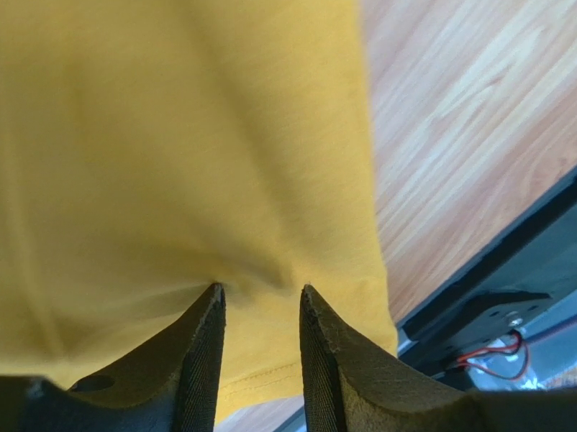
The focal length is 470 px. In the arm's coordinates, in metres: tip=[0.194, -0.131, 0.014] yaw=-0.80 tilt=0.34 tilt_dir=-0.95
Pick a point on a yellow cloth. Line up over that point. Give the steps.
Yellow cloth: at (83, 133)
Where the gripper would land: (256, 282)
Gap right in the image ~ -0.034 m
Gap up in the image ~ 0.067 m
Image right, in the arm's axes = (cos(yaw), sin(yaw)) = (cos(-0.80), sin(-0.80)) = (0.697, -0.717)
Image up, in the arm's axes = (-sin(yaw), cos(yaw)) = (0.717, 0.697)
Move = gap right * image right + gap up * image up = -0.034 * (0.697, -0.717) + 0.067 * (0.717, 0.697) = (0.024, 0.071) m
Target = tip + move = (0.194, -0.131) + (0.024, 0.071) = (0.218, -0.060) m
Length of the move = sqrt(0.024**2 + 0.071**2) = 0.075 m
Lined up before the move (within 0.02 m)? 0.075 >= 0.02, so no
